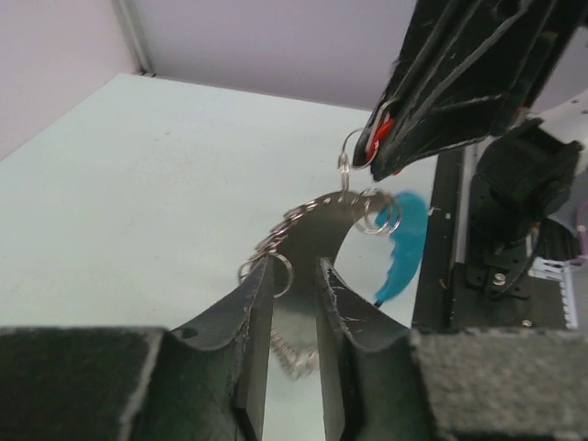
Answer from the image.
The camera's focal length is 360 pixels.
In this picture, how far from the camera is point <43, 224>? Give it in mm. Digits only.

512

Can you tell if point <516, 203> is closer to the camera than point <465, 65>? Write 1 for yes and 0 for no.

0

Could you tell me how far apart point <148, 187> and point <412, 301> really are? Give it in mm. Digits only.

417

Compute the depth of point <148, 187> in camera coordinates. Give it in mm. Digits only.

557

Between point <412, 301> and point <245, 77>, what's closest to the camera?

point <412, 301>

